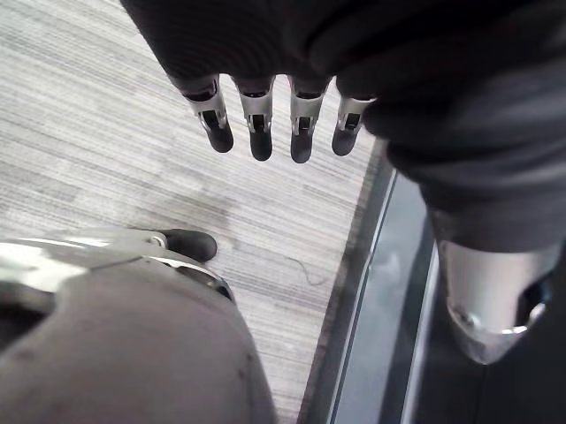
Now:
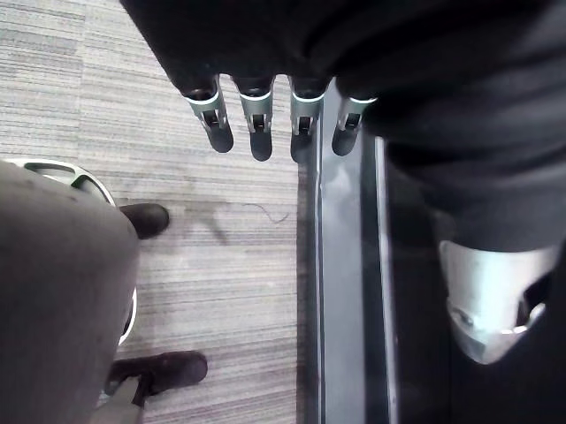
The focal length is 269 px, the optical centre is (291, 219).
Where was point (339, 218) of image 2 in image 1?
[379, 304]
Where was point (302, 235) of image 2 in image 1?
[334, 305]
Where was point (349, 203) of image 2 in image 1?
[394, 291]
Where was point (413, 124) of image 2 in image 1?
on the gripper
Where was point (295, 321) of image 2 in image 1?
[302, 395]
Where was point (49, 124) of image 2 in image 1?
[145, 142]
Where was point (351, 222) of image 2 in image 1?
[391, 311]
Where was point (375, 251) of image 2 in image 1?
[410, 350]
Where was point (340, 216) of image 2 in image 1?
[381, 303]
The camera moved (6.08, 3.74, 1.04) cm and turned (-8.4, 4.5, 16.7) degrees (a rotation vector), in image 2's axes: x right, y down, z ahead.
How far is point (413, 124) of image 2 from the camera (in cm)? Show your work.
Match in image 1: it moves with the camera, so can't triangulate
Estimated depth ≈ 6.9 cm
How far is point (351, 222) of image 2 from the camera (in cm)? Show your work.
Match in image 1: (391, 311)
Lens distortion: small
Without the rotation = (391, 311) rotated by (8.4, -4.5, -16.7) degrees = (380, 240)
Parallax in x = 380 - 351 = 29 px
Pixels from centre = 380 - 291 = 89 px
Depth = (focal length × move right - pixels from centre × move ahead) / parallax = (269 × 6.08 - 89 × 1.04) / 29 = (1635.52 - 92.56) / 29 = 1542.96 / 29 = 53.2 cm
